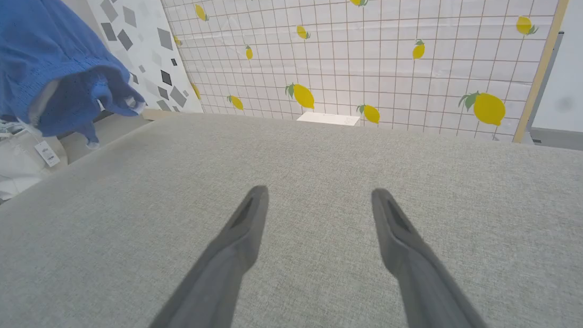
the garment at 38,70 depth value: 27.9 cm
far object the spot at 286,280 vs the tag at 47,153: the tag at 47,153
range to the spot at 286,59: 92.7 cm
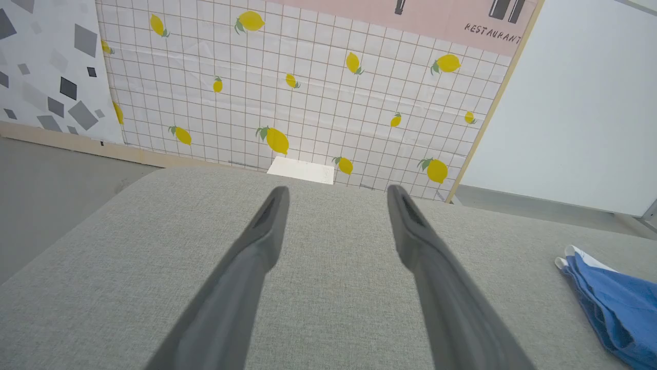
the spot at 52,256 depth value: 23.2 cm
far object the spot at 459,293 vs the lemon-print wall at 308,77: the lemon-print wall at 308,77
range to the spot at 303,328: 20.4 cm
